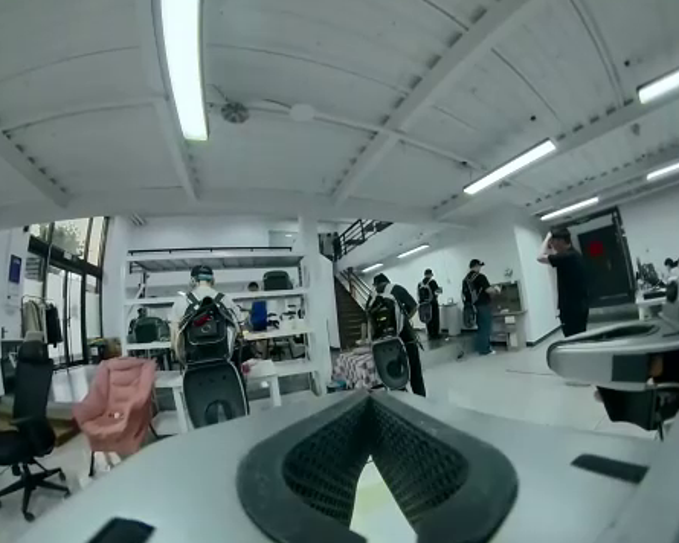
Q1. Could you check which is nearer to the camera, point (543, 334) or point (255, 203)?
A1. point (255, 203)

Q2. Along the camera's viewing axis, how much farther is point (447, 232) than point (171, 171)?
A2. 2.60 m

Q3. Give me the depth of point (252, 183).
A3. 2.80 m

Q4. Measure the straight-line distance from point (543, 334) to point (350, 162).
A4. 4.78 m

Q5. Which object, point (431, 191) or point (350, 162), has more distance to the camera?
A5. point (431, 191)

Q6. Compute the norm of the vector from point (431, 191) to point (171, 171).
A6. 3.48 m

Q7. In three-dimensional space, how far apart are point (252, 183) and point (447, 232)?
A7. 4.08 m

